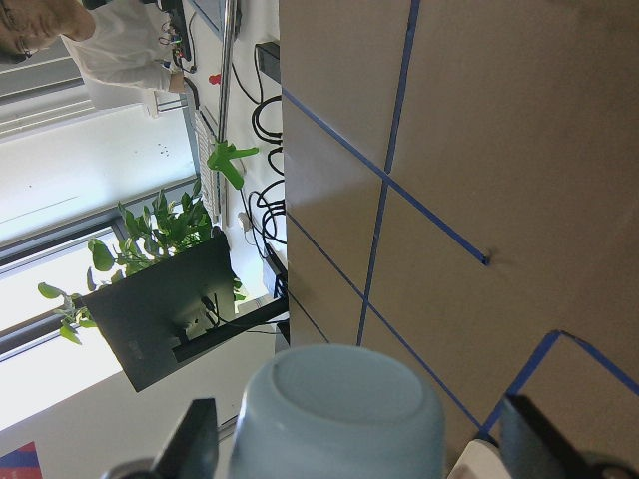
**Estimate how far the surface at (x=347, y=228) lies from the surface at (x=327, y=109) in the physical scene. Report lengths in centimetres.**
17.4 centimetres

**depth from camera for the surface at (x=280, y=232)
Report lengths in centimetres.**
101.1 centimetres

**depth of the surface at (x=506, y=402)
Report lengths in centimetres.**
14.1 centimetres

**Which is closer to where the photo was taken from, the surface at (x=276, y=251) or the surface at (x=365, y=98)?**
the surface at (x=365, y=98)

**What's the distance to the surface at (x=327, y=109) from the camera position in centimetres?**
58.8 centimetres

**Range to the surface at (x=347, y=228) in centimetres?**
67.2 centimetres

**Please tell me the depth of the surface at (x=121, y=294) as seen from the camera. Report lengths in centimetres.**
96.3 centimetres

